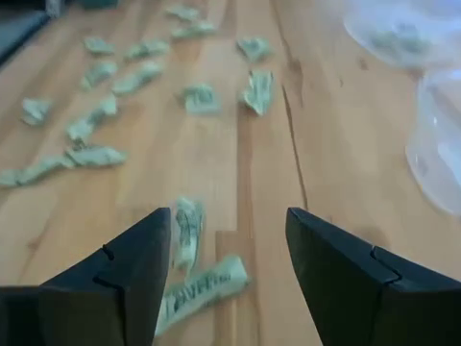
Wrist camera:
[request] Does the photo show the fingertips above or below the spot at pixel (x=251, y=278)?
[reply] above
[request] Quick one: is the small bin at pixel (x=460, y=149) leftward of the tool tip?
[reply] no
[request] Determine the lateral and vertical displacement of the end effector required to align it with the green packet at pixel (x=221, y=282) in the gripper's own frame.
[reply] left: 2 mm and down: 63 mm
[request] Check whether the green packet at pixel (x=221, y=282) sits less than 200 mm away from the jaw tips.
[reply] yes
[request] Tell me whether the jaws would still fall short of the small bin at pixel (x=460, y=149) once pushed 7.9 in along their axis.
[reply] no
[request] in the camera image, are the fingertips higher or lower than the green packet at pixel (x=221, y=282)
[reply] higher
